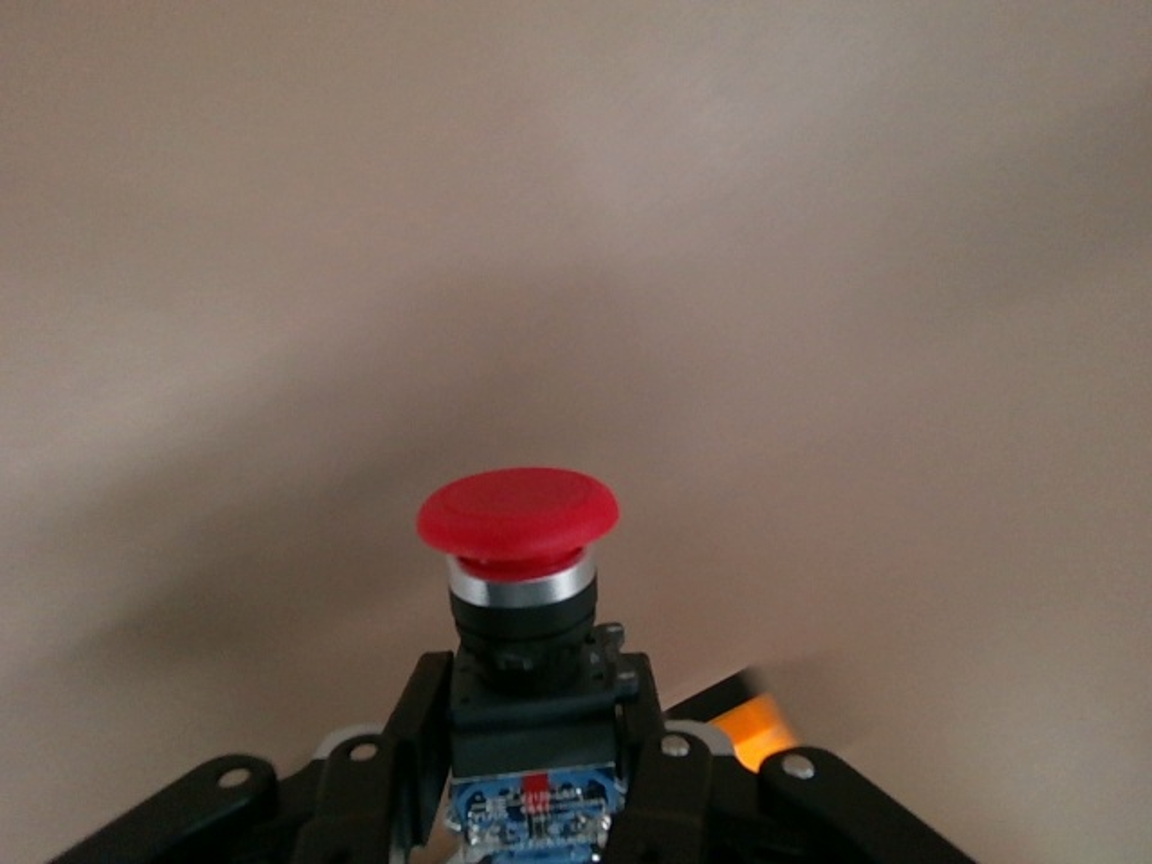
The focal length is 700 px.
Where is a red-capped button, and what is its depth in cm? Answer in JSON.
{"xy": [517, 522], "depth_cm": 12.3}
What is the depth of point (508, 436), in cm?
43.3
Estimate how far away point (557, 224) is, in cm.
39.7
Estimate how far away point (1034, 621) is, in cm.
46.7
